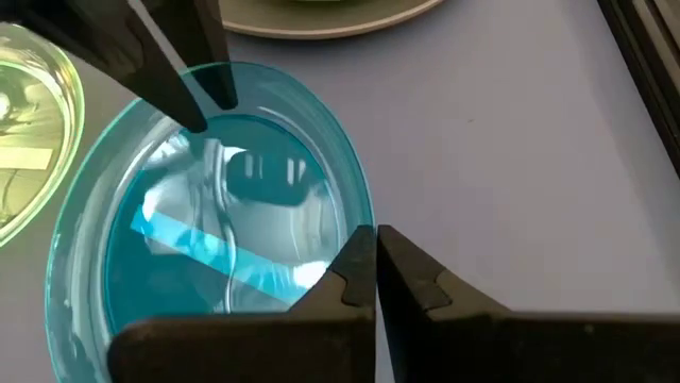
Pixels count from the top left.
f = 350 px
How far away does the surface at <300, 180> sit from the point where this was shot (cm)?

about 16.2 cm

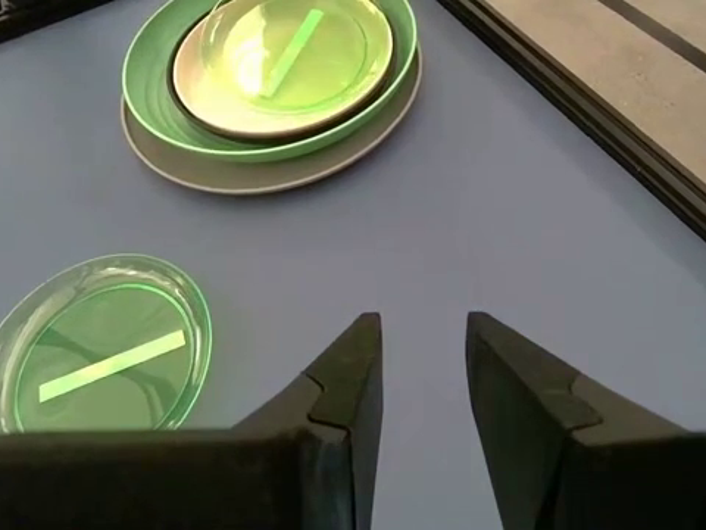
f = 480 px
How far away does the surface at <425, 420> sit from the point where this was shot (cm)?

about 27.9 cm

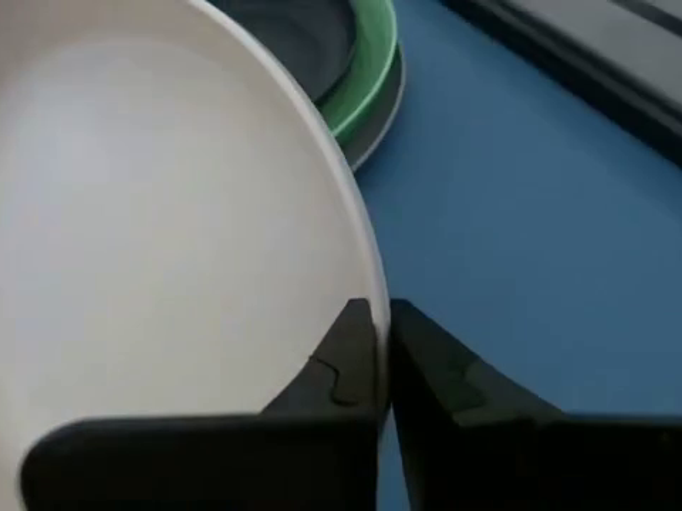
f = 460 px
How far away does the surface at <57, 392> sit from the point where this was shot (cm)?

about 15.7 cm

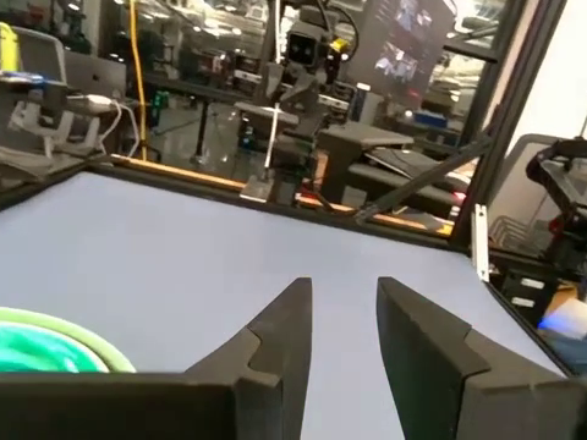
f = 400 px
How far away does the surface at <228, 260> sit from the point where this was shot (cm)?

about 54.0 cm

